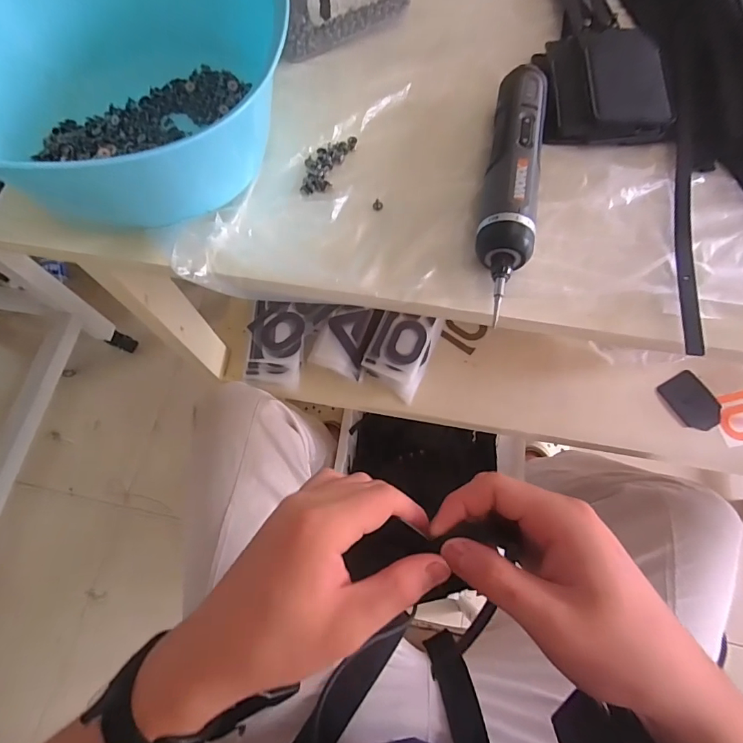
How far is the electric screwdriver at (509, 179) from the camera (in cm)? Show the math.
Opposite edges: (519, 65), (495, 325)
Real size parallel to the image plane: about 18.2 cm
Size in pixels = sqrt((519 - 495)^2 + (325 - 65)^2) = 261 px
Focal length: about 440 px
Distance = focal length * real size / size in pixels = 440 * 18.2 / 261 = 30.7 cm
